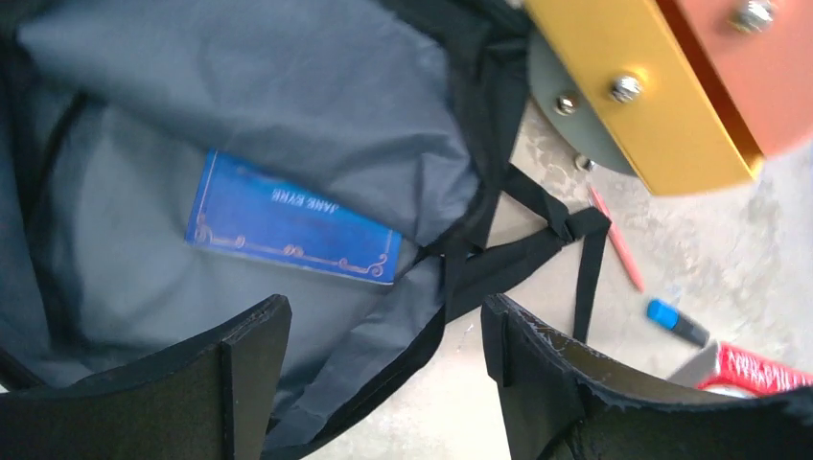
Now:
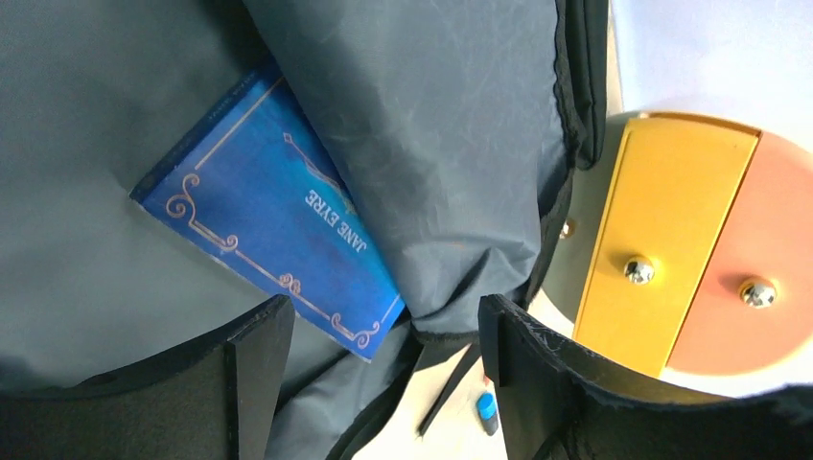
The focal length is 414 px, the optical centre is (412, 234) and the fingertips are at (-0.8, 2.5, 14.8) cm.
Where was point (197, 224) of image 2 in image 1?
[216, 238]
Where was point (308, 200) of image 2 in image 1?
[275, 196]
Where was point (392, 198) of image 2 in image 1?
[291, 161]
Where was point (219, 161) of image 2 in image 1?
[211, 201]
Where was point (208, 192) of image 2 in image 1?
[214, 218]
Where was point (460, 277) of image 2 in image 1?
[410, 188]
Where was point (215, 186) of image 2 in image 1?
[216, 214]
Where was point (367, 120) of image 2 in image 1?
[227, 130]
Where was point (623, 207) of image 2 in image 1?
[572, 48]
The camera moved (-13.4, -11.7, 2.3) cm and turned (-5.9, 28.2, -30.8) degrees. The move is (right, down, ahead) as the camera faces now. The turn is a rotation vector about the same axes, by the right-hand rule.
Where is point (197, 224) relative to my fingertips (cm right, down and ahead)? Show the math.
Same point in image 1: (216, 238)
Lens distortion: small
Without the rotation = (216, 238) rotated by (5.9, -28.2, 30.8) degrees = (-82, -40)
Shift in x = -82 − 197 = -279 px
Pixels from centre = -82 − 412 = -494 px
Depth = (focal length × move right − pixels from centre × move ahead) ÷ shift = (414 × (-13.4) − (-494) × 2.3) ÷ (-279) = (-5547.6 − (-1136.2)) ÷ (-279) = -4411.4 ÷ (-279) = 15.8 cm
Right of the camera = (x − centre x) × depth ÷ focal length = (197 − 412) × 15.8 ÷ 414 = -8.2 cm
Down from the camera = (y − centre y) × depth ÷ focal length = (224 − 234) × 15.8 ÷ 414 = -0.4 cm
Offset = (right, down, depth) − fingertips = (-8.2, -0.4, 15.8) − (-0.8, 2.5, 14.8) = (-7.4, -2.9, 1.0) cm
Between the fingers? no
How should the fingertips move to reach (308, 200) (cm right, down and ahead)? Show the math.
Same point in image 1: (275, 196)
Lens distortion: small
Without the rotation = (275, 196) rotated by (5.9, -28.2, 30.8) degrees = (57, -25)
Shift in x = 57 − 308 = -251 px
Pixels from centre = 57 − 412 = -355 px
Depth = (focal length × move right − pixels from centre × move ahead) ÷ shift = (414 × (-13.4) − (-355) × 2.3) ÷ (-251) = (-5547.6 − (-816.5)) ÷ (-251) = -4731.1 ÷ (-251) = 18.8 cm
Right of the camera = (x − centre x) × depth ÷ focal length = (308 − 412) × 18.8 ÷ 414 = -4.7 cm
Down from the camera = (y − centre y) × depth ÷ focal length = (200 − 234) × 18.8 ÷ 414 = -1.5 cm
Offset = (right, down, depth) − fingertips = (-4.7, -1.5, 18.8) − (-0.8, 2.5, 14.8) = (-3.9, -4.0, 4.0) cm
Between the fingers? no
